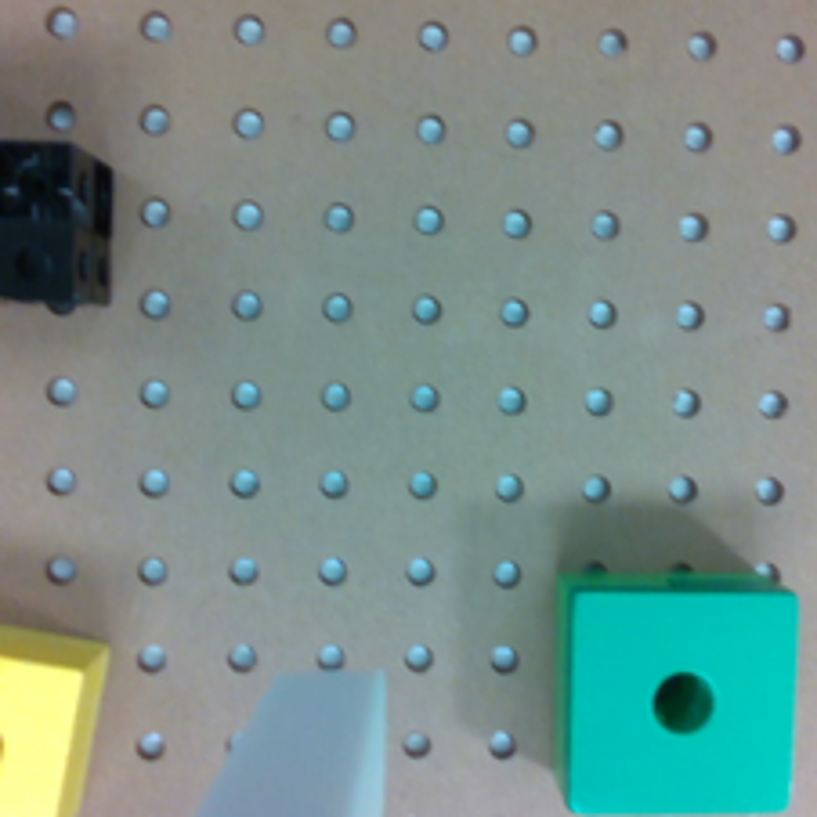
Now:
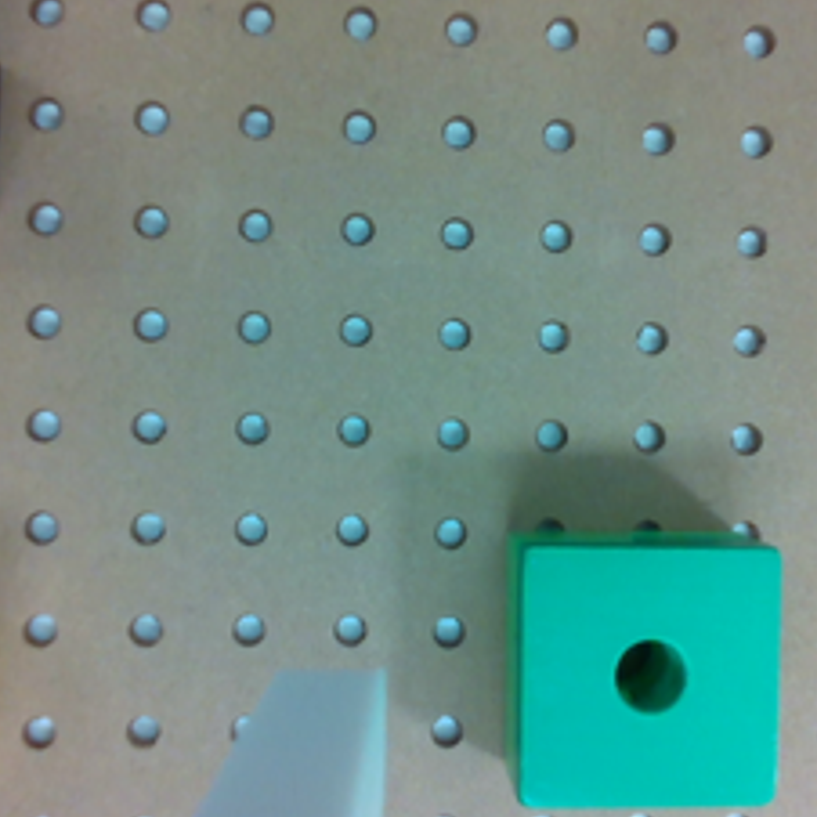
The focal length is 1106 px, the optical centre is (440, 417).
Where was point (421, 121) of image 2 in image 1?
[483, 214]
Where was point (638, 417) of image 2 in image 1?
[673, 472]
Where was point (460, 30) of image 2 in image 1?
[519, 133]
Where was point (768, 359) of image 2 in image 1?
[789, 421]
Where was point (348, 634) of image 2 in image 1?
[417, 661]
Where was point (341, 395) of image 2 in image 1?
[411, 455]
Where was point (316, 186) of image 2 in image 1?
[390, 271]
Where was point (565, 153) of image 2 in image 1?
[611, 241]
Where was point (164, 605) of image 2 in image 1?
[257, 637]
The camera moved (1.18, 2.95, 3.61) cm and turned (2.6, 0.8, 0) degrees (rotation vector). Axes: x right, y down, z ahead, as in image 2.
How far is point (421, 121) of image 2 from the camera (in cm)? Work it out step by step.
Same point in image 1: (483, 214)
Lens distortion: small
With the camera's turn undone = (483, 214) rotated by (-2.6, -0.8, 0) degrees = (467, 266)
Shift in y = 266 − 121 = 145 px
Pixels from centre = 266 − 417 = -151 px
Depth = (focal length × move down − pixels from centre × move ahead) ÷ shift = (1106 × 2.95 − (-151) × 3.61) ÷ 145 = (3262.7 − (-545.11)) ÷ 145 = 3807.81 ÷ 145 = 26.3 cm
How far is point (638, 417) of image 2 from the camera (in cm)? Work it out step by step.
Same point in image 1: (673, 472)
Lens distortion: small
With the camera's turn undone = (673, 472) rotated by (-2.6, -0.8, 0) degrees = (658, 522)
Shift in y = 522 − 417 = 105 px
Pixels from centre = 522 − 417 = 105 px
Depth = (focal length × move down − pixels from centre × move ahead) ÷ shift = (1106 × 2.95 − 105 × 3.61) ÷ 105 = (3262.7 − 379.05) ÷ 105 = 2883.65 ÷ 105 = 27.5 cm
